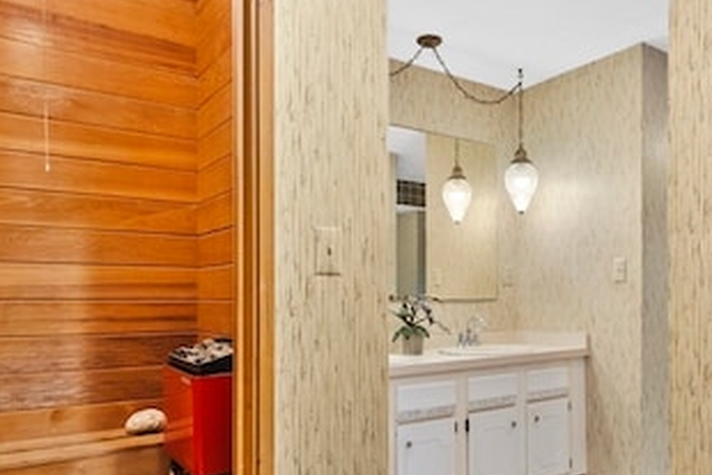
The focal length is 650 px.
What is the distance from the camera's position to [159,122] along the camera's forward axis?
116 inches

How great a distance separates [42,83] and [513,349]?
247 cm

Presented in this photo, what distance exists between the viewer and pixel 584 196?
3.58 m

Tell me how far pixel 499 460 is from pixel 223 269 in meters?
1.67

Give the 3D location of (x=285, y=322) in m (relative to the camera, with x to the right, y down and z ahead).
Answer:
(-0.16, 0.22, 1.62)

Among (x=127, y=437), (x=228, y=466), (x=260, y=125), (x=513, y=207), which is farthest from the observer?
(x=513, y=207)

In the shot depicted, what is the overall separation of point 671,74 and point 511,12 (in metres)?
1.24

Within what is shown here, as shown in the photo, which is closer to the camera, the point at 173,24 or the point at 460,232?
the point at 173,24

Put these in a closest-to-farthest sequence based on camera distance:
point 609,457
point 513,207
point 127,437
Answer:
1. point 127,437
2. point 609,457
3. point 513,207

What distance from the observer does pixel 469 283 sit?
3772 millimetres

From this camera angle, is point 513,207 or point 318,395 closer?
point 318,395

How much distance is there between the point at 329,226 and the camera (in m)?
1.71

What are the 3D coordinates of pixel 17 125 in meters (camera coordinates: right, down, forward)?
(-1.24, -0.40, 2.72)

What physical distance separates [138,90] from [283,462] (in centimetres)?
190

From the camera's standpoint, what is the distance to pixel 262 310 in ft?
5.21

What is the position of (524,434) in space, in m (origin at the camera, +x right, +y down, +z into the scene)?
(0.89, 1.04, 3.20)

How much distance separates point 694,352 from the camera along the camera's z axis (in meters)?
1.76

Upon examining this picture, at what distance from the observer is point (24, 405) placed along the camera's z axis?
2.60m

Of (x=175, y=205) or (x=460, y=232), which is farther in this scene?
(x=460, y=232)

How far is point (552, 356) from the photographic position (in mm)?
3367

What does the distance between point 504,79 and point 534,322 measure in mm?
1461

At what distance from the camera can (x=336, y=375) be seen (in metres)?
1.68

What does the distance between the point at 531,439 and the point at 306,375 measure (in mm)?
2040
